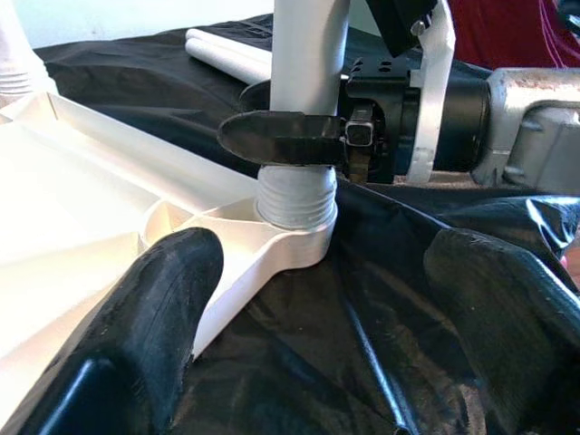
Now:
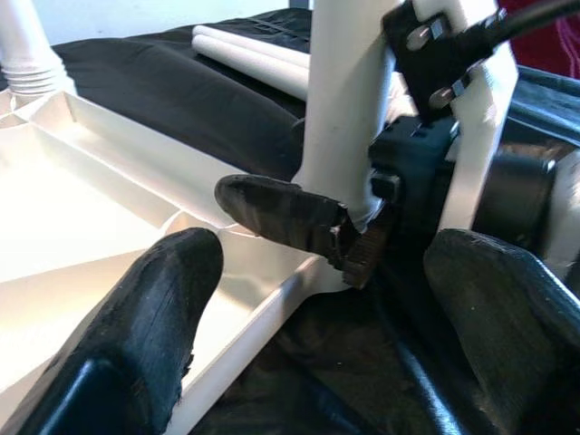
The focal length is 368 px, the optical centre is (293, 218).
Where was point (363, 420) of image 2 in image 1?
[317, 372]
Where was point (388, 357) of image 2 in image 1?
[342, 323]
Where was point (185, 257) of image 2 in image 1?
on the gripper
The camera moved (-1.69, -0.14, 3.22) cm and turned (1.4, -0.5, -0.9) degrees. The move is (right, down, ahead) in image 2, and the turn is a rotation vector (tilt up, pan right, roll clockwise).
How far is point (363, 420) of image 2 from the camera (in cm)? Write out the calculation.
Match in image 1: (317, 372)
Lens distortion: small
Without the rotation = (317, 372) rotated by (-1.4, 0.5, 0.9) degrees = (318, 383)
Shift in x = 318 - 363 = -45 px
Pixels from centre = 318 - 293 = 25 px
Depth = (focal length · move right - pixels from centre · move ahead) / shift = (368 · (-1.69) - 25 · 3.22) / (-45) = (-621.92 - 80.5) / (-45) = -702.42 / (-45) = 15.6 cm
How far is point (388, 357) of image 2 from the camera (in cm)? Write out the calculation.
Match in image 1: (342, 323)
Lens distortion: small
Without the rotation = (342, 323) rotated by (-1.4, 0.5, 0.9) degrees = (344, 334)
Shift in x = 344 - 388 = -44 px
Pixels from centre = 344 - 293 = 51 px
Depth = (focal length · move right - pixels from centre · move ahead) / shift = (368 · (-1.69) - 51 · 3.22) / (-44) = (-621.92 - 164.22) / (-44) = -786.14 / (-44) = 17.9 cm
